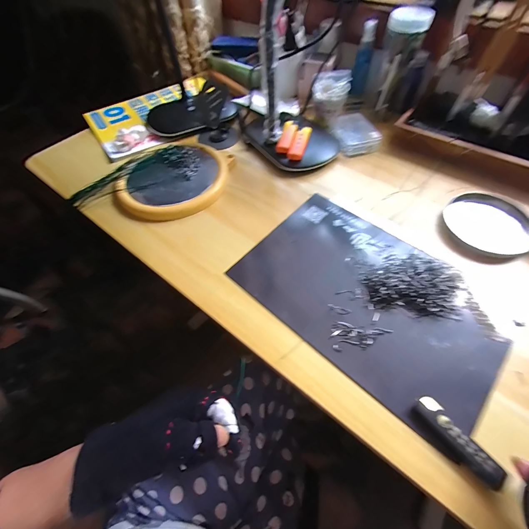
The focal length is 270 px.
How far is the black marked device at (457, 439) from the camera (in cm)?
24.1
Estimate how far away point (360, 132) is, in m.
0.486
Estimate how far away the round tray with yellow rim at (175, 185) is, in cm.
45.9
